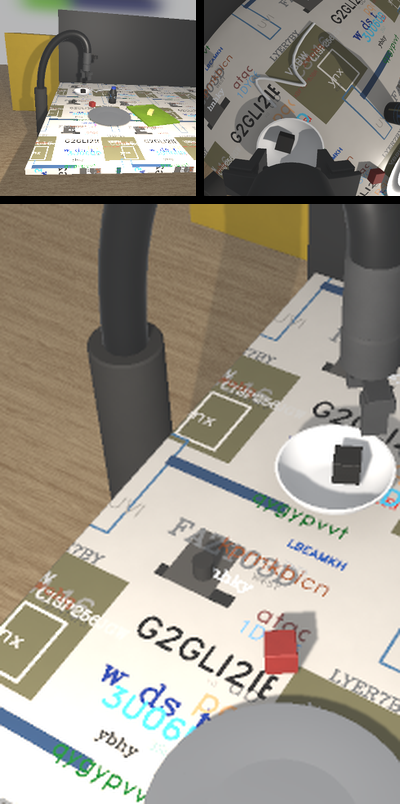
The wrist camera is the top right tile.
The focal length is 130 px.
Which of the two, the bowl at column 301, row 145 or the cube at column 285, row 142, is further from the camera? Looks like the bowl.
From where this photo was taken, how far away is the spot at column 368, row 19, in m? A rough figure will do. Close to 0.26 meters.
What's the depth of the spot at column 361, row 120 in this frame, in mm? Close to 258 millimeters.
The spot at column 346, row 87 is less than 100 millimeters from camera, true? Nope
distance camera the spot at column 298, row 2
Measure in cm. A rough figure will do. Approximately 25 centimeters.
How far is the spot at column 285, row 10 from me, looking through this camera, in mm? Roughly 251 millimeters.
